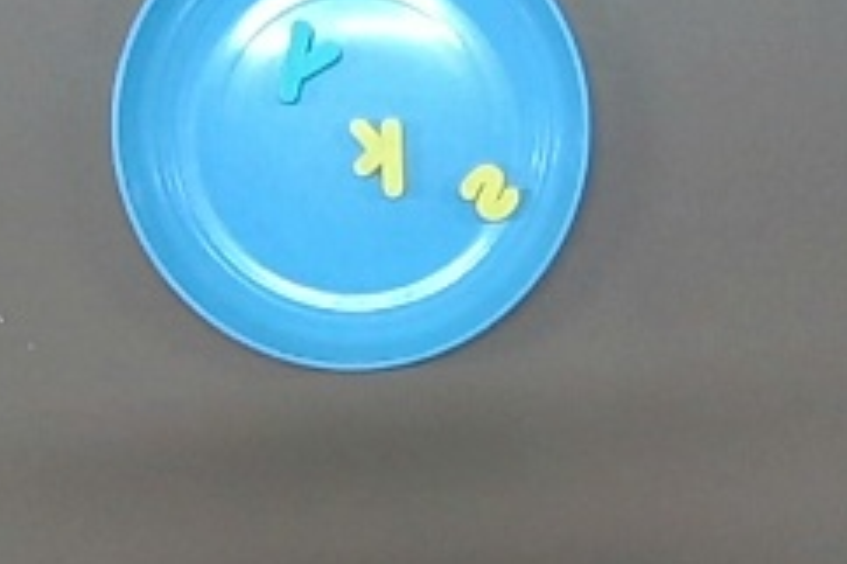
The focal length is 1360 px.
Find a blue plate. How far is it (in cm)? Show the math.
Position in the image: (236, 204)
Endpoints: (113, 127), (593, 127)
Apparent size = 593 - 113 = 480 px
Physical size ≈ 19.9 cm
Distance = focal length · physical size / apparent size = 1360 · 19.9 / 480 = 56.4 cm
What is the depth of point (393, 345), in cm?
58.4
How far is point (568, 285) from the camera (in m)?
0.594
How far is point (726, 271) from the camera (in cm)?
59.2
